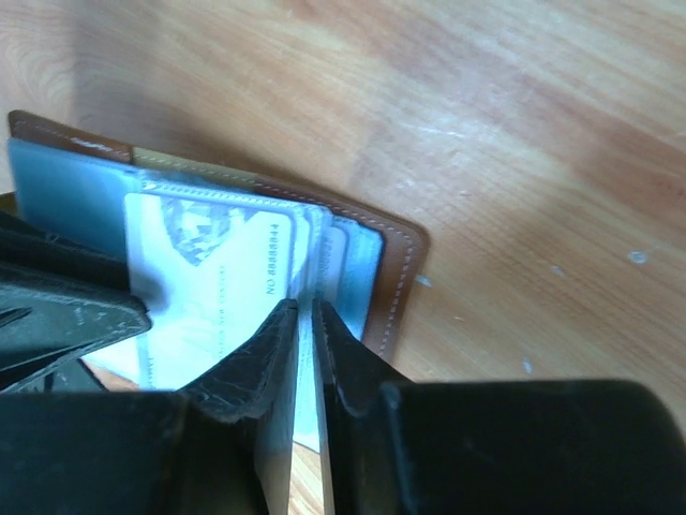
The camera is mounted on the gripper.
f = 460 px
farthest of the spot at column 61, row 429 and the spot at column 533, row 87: spot at column 533, row 87
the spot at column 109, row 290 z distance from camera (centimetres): 14.3
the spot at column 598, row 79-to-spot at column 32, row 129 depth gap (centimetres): 5.7
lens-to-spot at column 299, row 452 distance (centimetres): 19.7
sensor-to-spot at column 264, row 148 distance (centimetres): 15.2
